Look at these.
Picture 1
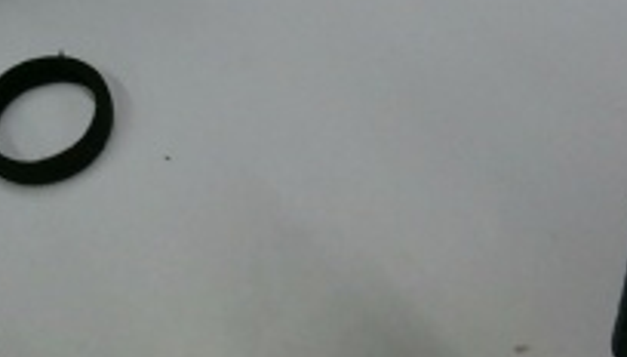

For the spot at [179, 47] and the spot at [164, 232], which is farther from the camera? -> spot at [179, 47]
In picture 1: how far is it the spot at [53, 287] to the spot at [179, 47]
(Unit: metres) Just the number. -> 0.089
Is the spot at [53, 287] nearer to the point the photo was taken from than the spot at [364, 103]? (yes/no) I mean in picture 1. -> yes
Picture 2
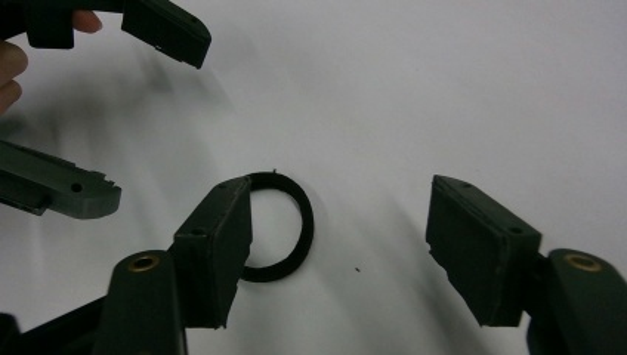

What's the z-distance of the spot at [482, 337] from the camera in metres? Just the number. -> 0.104
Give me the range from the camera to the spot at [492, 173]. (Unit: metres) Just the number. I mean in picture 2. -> 0.132
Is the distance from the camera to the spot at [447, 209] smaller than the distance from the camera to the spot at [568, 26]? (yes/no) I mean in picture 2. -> yes
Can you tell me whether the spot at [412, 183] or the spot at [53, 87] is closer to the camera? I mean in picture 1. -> spot at [412, 183]
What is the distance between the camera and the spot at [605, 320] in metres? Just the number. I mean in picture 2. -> 0.051
